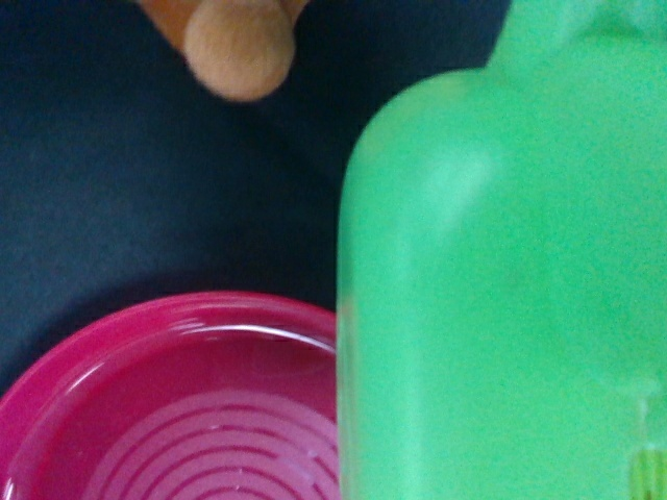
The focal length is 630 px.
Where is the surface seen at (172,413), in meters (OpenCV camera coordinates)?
(-0.057, 0.057, 0.224)

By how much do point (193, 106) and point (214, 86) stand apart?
0.191ft

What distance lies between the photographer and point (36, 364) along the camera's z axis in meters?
0.21

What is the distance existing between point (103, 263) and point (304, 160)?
8.1cm

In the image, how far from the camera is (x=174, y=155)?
22.8 centimetres

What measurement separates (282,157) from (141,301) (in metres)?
0.07

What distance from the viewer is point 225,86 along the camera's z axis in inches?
6.74

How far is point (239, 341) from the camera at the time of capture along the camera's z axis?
0.726 ft

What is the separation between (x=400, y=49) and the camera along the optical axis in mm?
226

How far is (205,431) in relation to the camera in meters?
0.23

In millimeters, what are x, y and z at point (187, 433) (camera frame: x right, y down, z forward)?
(-52, 64, 224)

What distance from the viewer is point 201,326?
21.7cm

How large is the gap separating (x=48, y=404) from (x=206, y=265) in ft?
0.23

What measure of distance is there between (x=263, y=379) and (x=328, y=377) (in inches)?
0.91

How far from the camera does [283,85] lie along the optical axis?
0.744 feet

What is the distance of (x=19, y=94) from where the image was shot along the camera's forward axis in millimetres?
230

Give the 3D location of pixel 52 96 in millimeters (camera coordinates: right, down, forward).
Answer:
(-101, -56, 230)

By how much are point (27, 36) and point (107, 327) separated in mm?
110
